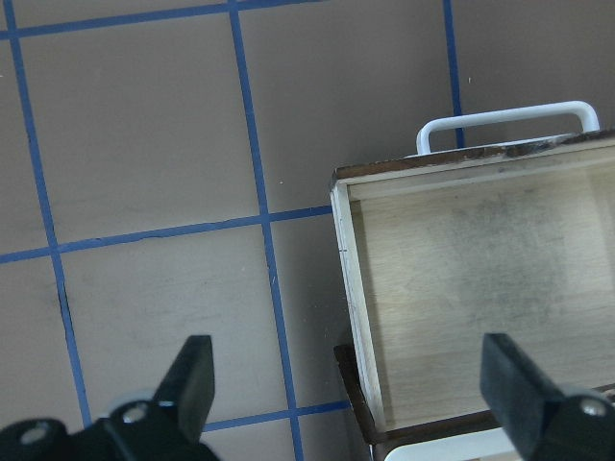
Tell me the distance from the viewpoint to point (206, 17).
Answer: about 49.9 cm
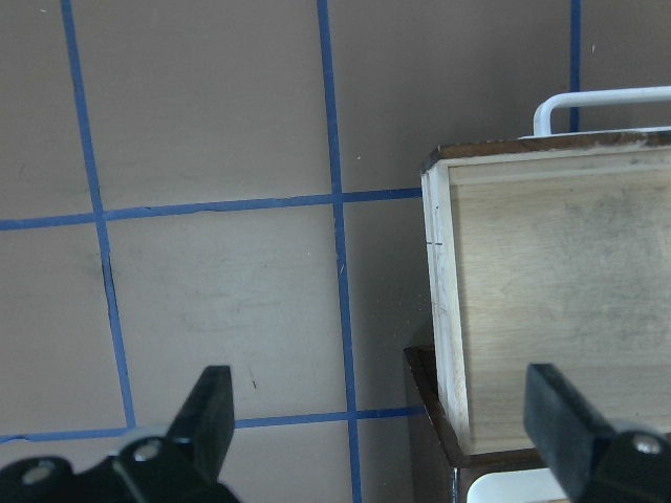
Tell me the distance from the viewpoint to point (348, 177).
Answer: about 49.1 cm
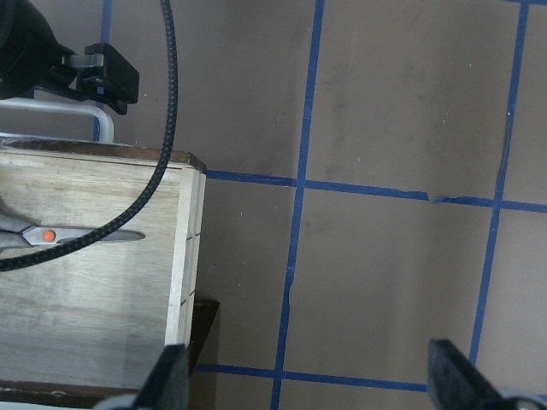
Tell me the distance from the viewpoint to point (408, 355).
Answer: about 48.5 cm
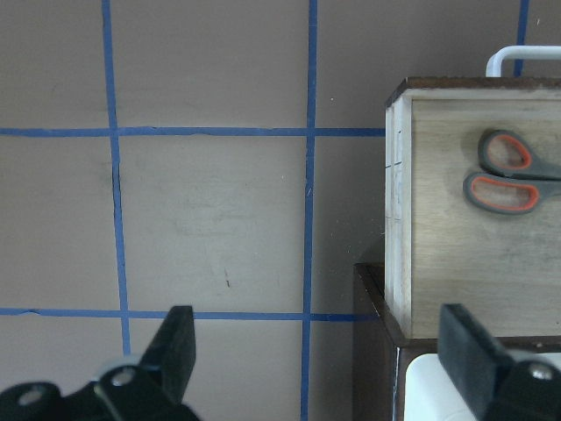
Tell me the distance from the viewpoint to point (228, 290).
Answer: about 53.0 cm
